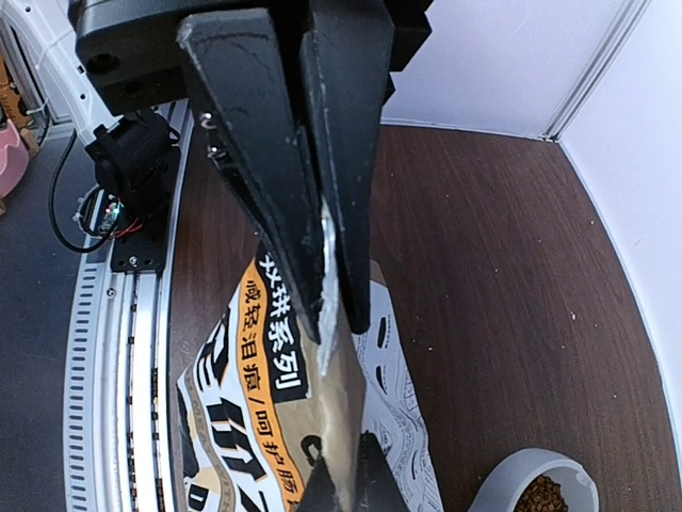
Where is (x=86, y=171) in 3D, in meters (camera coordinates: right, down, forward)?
(-0.386, -0.122, 0.432)

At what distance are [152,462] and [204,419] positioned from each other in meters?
0.215

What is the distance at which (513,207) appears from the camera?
52.5 centimetres

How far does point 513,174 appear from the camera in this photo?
1.852ft

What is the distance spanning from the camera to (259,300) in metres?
0.131

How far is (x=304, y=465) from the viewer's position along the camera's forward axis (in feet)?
0.346

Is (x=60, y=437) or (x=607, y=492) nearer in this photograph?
(x=60, y=437)

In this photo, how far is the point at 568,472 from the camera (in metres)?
0.301

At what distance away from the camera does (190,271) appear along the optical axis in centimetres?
39.4

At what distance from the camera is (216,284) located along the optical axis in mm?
392

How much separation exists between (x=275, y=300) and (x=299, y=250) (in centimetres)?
5.3

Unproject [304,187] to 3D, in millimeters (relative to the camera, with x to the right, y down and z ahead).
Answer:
(-9, -13, 73)

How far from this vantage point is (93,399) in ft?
0.978

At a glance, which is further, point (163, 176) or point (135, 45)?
point (163, 176)

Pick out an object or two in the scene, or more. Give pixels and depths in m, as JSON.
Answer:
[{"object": "bag", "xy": [266, 373], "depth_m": 0.120}, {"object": "pet food", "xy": [546, 497], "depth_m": 0.301}]

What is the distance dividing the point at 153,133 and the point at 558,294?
55.2cm

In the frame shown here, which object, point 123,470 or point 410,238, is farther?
point 410,238

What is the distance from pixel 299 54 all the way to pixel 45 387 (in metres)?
0.438
